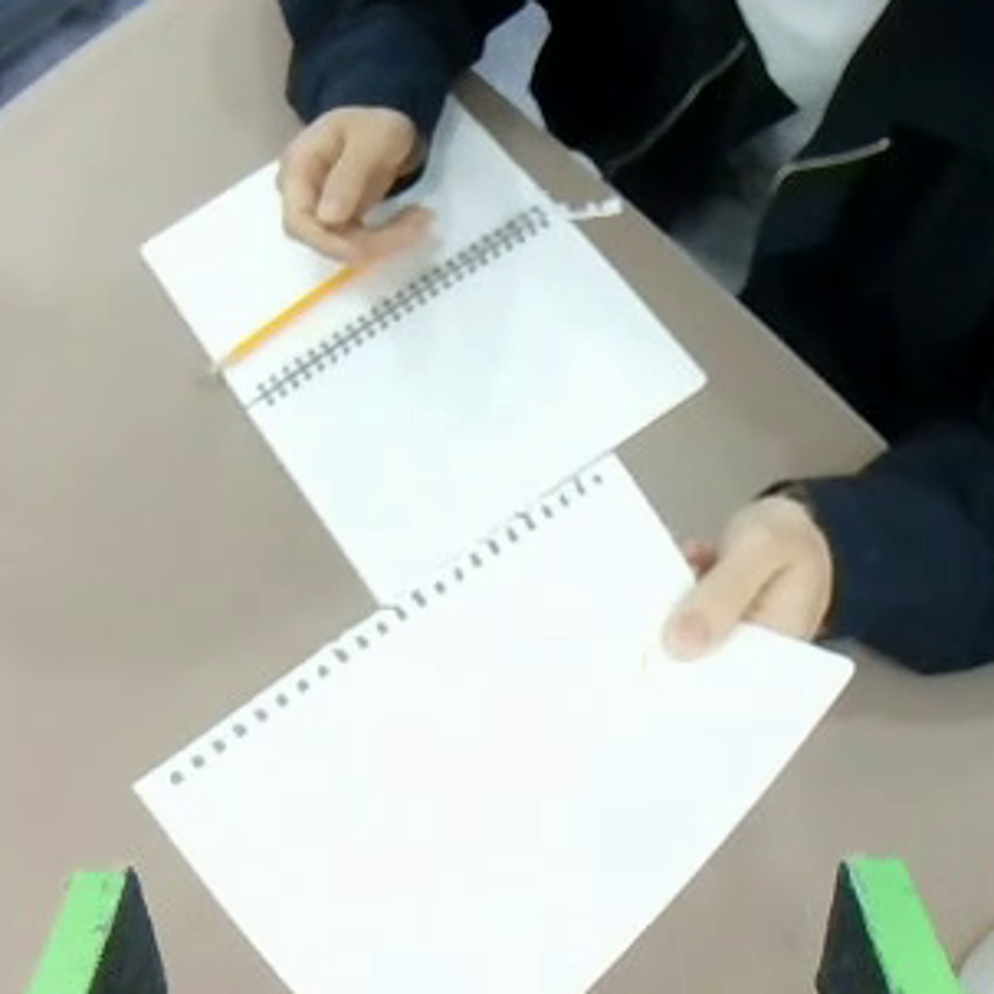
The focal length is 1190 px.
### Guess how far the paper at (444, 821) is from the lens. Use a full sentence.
The z-distance from the camera to the paper at (444, 821) is 56.8 cm.

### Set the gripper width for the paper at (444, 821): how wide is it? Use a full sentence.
The paper at (444, 821) is approximately 28.6 cm in width.

